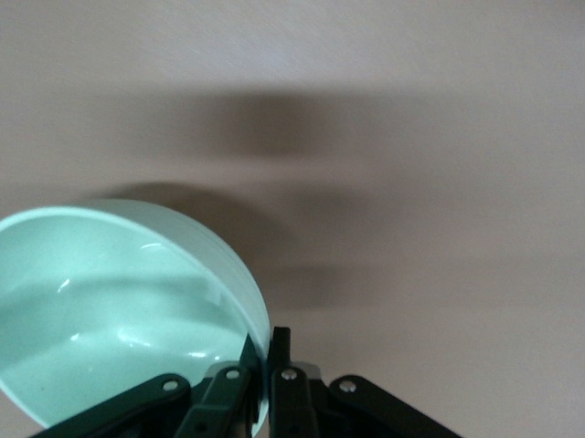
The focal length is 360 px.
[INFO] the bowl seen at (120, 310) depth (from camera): 0.19m
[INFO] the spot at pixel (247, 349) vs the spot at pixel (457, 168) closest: the spot at pixel (247, 349)
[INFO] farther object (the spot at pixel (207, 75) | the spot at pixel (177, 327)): the spot at pixel (177, 327)
